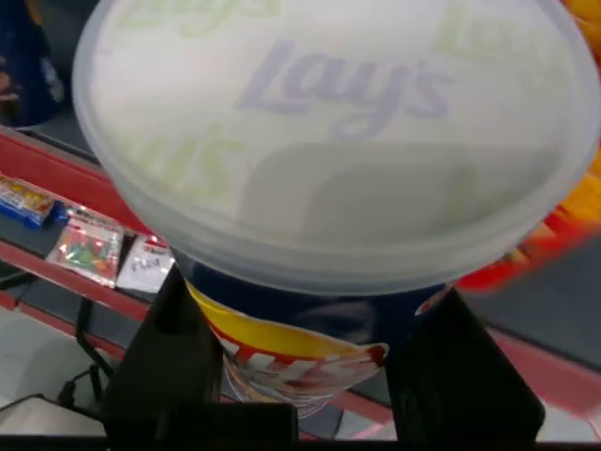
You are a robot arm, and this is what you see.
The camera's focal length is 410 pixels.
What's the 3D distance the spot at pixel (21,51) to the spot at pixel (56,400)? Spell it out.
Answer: forty-one inches
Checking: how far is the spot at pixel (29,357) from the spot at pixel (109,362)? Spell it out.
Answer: nine inches
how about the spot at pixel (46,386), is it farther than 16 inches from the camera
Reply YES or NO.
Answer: YES
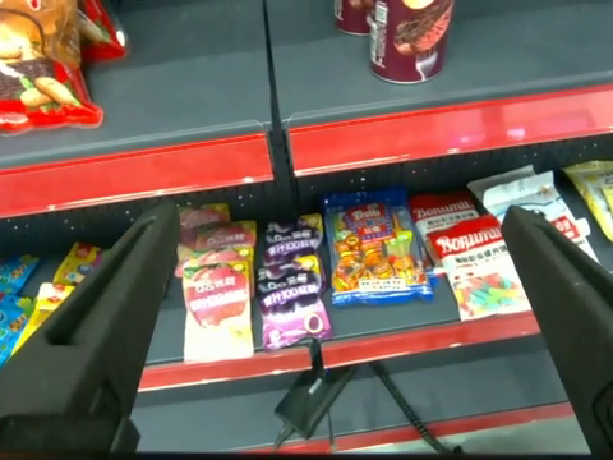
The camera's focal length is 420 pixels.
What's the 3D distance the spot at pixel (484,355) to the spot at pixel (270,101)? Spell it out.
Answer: thirty-six inches
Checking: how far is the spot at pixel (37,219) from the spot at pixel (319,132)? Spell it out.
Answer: twenty-nine inches
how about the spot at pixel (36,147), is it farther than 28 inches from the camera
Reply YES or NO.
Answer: NO
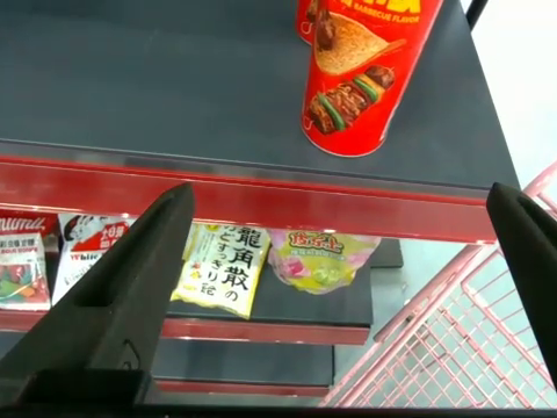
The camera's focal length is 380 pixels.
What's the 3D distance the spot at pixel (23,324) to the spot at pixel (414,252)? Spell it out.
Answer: forty-three inches
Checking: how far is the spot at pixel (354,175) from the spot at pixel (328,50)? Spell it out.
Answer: three inches
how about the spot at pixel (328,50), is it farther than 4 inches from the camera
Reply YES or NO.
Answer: YES
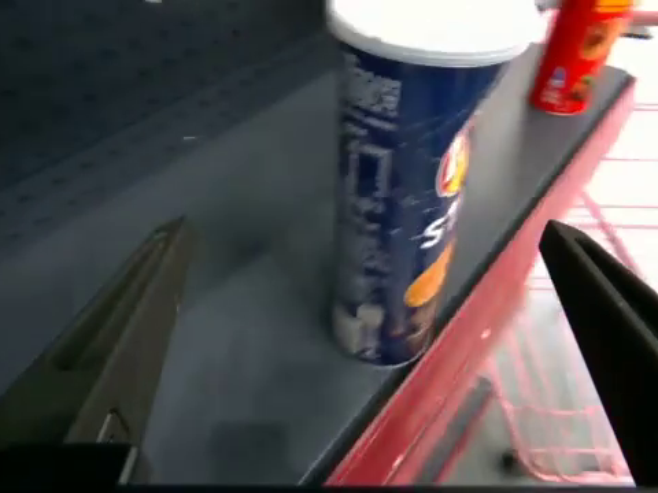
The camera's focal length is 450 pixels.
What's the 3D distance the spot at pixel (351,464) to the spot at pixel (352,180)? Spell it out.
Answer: six inches
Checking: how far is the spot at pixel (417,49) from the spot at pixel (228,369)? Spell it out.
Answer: nine inches
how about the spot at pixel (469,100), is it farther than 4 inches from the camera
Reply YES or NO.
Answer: YES
